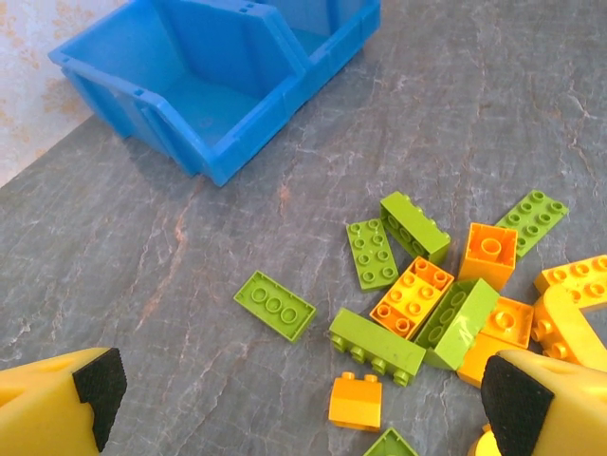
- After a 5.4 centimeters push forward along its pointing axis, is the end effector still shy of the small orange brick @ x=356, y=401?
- yes
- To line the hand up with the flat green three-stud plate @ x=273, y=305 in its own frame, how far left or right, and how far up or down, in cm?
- left: 2.5 centimeters, then down: 11.7 centimeters
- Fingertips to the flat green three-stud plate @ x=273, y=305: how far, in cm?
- 21.4 centimeters
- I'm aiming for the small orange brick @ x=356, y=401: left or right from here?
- right
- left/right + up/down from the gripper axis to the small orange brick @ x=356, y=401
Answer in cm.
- right: 3.3 centimeters, then down: 12.7 centimeters
